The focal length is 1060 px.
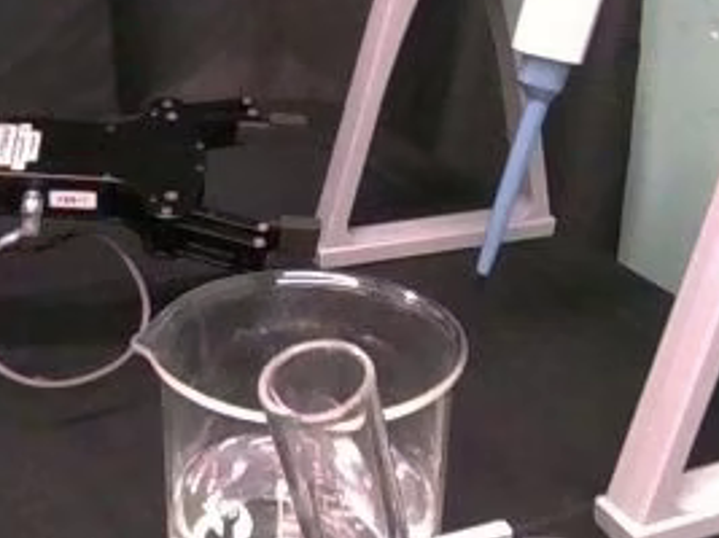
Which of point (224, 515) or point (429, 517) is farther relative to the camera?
point (429, 517)

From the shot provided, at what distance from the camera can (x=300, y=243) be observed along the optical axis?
18.54 inches

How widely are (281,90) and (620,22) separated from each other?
1.010ft

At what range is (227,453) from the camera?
0.288m

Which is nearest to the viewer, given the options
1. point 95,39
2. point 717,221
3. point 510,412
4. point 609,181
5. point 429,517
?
point 429,517

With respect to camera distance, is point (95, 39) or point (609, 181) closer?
point (95, 39)

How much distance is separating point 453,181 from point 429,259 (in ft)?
0.455

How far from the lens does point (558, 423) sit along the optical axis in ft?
1.711

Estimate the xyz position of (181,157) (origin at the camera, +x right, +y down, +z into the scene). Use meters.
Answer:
(-0.082, -0.051, 0.479)

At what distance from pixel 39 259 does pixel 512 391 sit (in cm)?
29.1

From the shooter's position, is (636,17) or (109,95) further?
(636,17)

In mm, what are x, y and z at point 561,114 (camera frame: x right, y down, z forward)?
(184, -143, 1006)

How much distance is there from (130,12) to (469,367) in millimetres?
499

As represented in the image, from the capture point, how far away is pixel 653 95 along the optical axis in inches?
40.61

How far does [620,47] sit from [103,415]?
0.661 meters

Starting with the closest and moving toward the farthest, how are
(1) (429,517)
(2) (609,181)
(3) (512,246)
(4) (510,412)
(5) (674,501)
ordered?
(1) (429,517)
(5) (674,501)
(4) (510,412)
(3) (512,246)
(2) (609,181)

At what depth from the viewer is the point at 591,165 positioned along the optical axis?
103.0 centimetres

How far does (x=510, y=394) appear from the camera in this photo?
543 mm

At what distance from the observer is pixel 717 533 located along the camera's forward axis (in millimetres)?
441

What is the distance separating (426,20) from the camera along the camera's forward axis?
1.017m

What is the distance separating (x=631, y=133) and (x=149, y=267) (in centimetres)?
58.1

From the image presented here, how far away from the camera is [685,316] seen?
40.1 cm

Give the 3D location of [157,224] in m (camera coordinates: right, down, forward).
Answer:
(-0.088, -0.019, 0.457)
